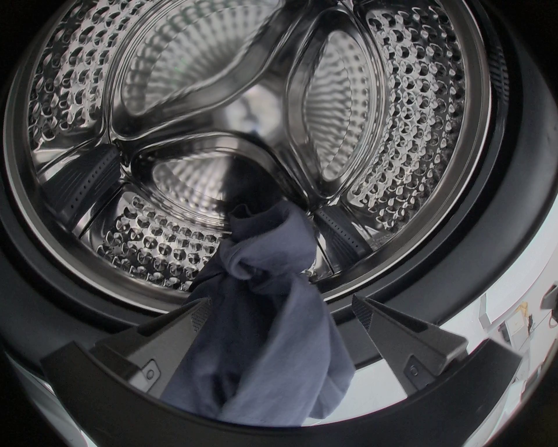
Pick the nearer of point (350, 246) and point (415, 235).
Answer:
point (415, 235)
I'd like the distance from the camera to point (353, 237). Answer in centimetres. Round it. Digits only.
Answer:
22
From this vantage point, how far off is point (345, 264) (centimetres)? Round it. Digits only.
Answer:
23
Compute the depth of point (315, 122) in camera coordinates. Answer in centimetres. Round it. Digits only.
Answer:
21
please estimate depth for point (145, 237)
Answer in centimetres. Round it. Digits only.
Answer:
20
